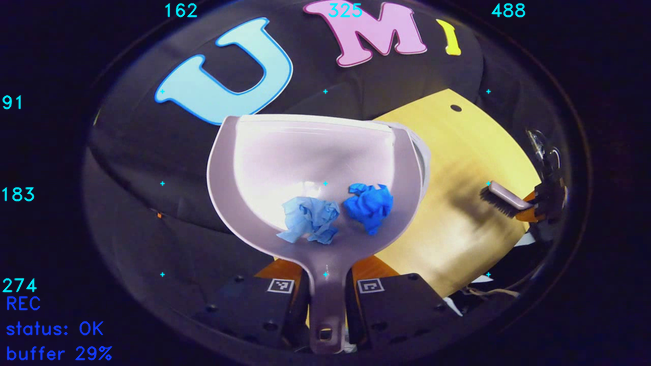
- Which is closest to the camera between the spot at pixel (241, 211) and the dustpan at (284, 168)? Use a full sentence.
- Between the spot at pixel (241, 211) and the dustpan at (284, 168), the one that comes first in depth is the spot at pixel (241, 211).
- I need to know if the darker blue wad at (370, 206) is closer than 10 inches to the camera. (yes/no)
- Yes.
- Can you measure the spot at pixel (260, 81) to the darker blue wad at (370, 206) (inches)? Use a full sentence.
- The spot at pixel (260, 81) and the darker blue wad at (370, 206) sit about 10.1 inches from each other.
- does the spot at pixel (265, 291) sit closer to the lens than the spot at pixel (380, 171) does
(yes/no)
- Yes.
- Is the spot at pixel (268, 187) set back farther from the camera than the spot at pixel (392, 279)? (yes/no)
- Yes.
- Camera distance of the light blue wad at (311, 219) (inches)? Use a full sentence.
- The distance between the lens and the light blue wad at (311, 219) is 5.9 inches.
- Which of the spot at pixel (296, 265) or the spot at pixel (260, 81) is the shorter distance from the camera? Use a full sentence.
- Comparing the spot at pixel (296, 265) and the spot at pixel (260, 81), the smaller distance from the camera belongs to the spot at pixel (296, 265).
